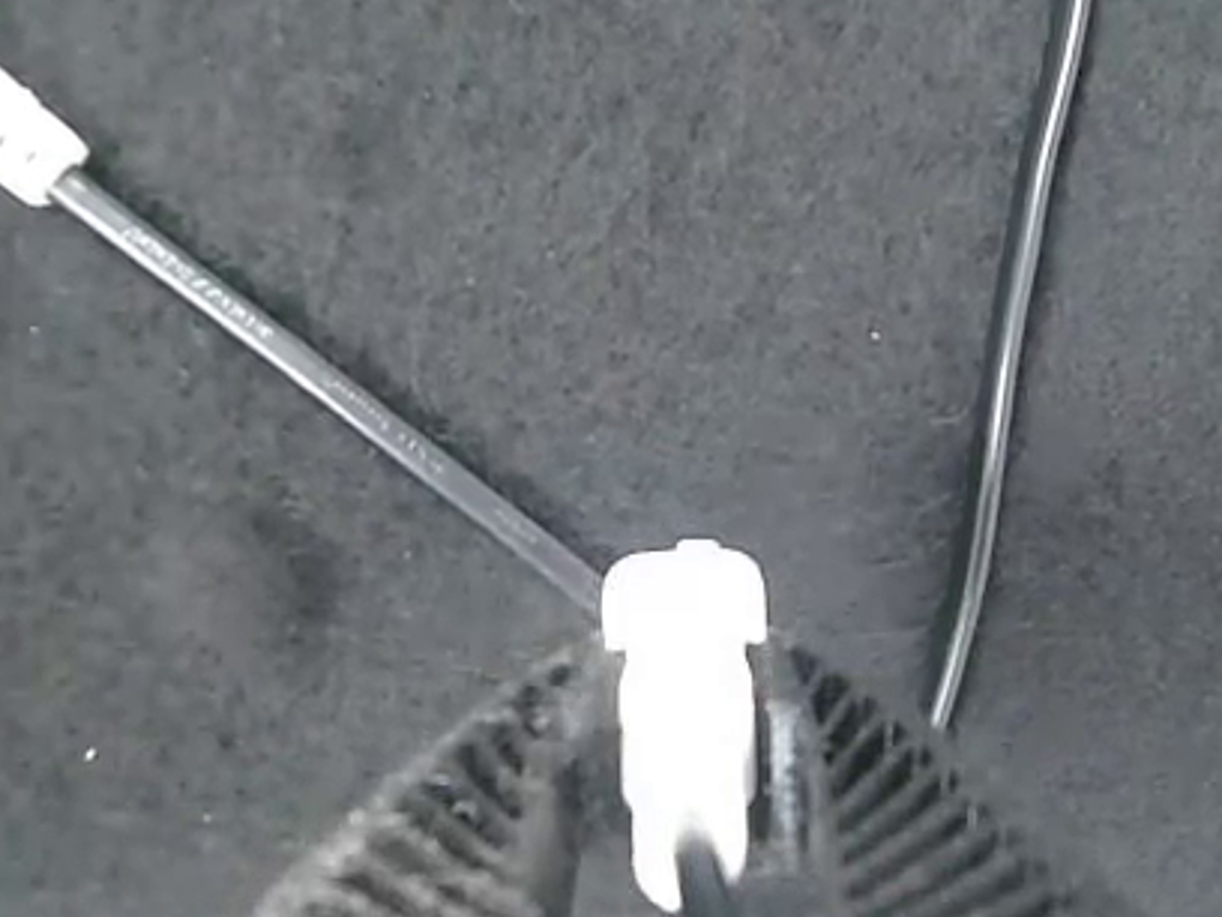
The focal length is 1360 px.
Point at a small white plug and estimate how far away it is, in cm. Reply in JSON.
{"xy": [684, 714], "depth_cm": 11.6}
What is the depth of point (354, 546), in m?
0.170
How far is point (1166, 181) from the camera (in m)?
0.170
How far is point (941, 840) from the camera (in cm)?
9.8
